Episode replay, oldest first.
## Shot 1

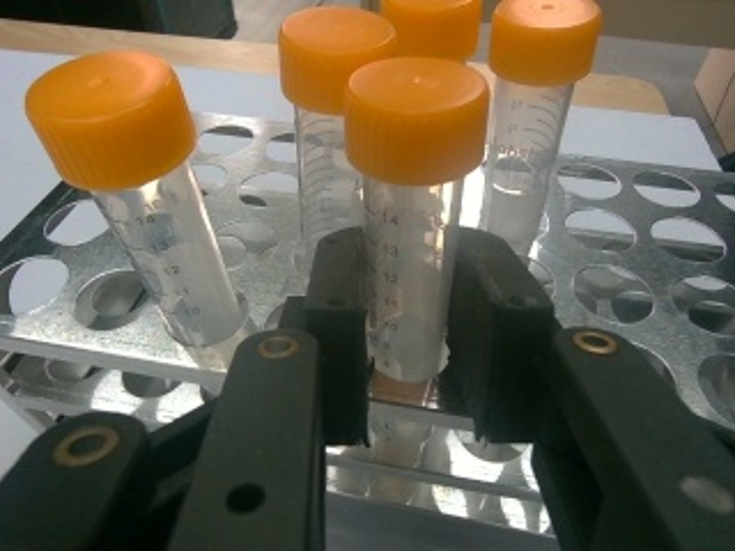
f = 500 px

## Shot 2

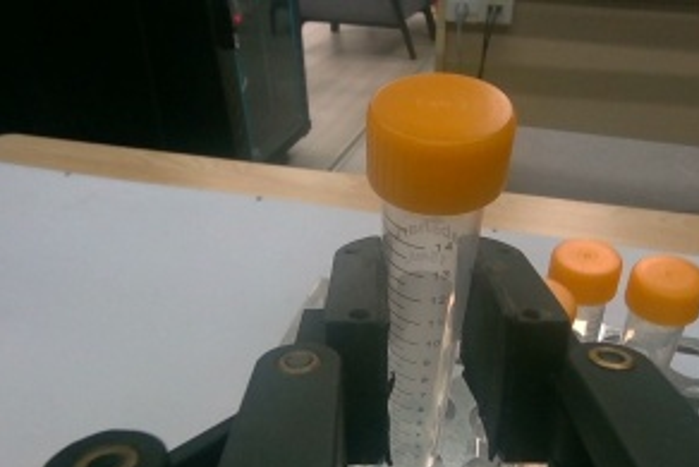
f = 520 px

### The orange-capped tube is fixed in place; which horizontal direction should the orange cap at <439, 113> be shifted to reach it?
Right

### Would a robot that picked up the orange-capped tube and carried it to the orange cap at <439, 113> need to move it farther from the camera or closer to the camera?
Closer

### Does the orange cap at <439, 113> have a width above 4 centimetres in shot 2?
No

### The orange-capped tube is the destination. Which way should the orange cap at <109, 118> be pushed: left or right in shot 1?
Right

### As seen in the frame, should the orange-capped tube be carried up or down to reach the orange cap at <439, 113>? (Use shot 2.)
Up

